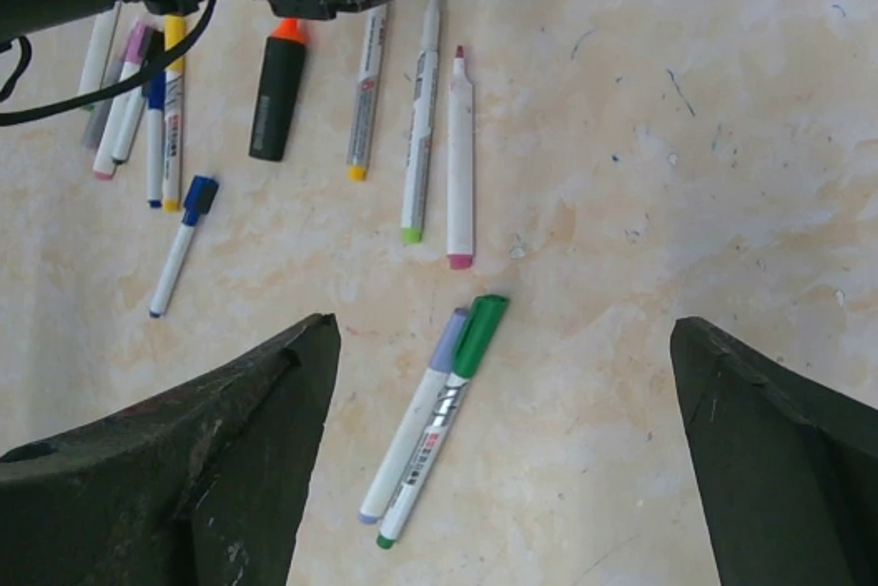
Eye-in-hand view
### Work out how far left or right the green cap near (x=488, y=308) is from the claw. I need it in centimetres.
1.2 centimetres to the left

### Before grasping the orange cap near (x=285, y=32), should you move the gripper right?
no

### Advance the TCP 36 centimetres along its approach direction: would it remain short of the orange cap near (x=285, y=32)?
no

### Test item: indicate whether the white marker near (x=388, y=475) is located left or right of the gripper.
left

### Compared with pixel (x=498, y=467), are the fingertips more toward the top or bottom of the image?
top

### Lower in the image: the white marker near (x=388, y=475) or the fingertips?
the white marker near (x=388, y=475)

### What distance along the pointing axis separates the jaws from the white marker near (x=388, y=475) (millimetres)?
~38 millimetres

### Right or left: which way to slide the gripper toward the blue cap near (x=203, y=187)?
left

